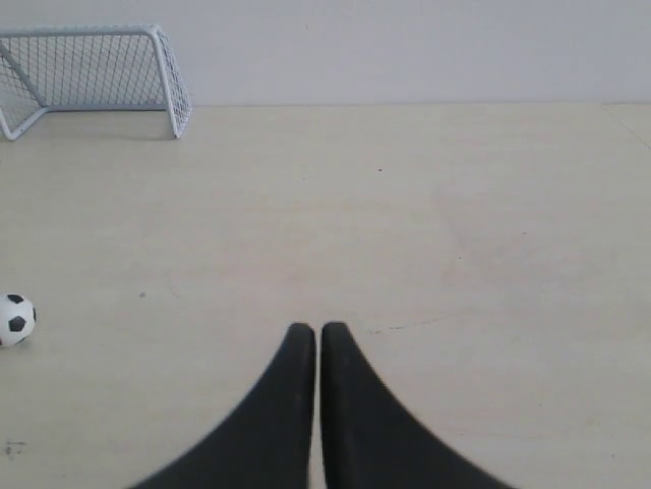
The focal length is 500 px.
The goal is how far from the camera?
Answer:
61.9 cm
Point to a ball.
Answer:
(15, 321)
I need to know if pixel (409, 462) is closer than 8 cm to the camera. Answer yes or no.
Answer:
yes
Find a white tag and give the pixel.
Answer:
white tag not found
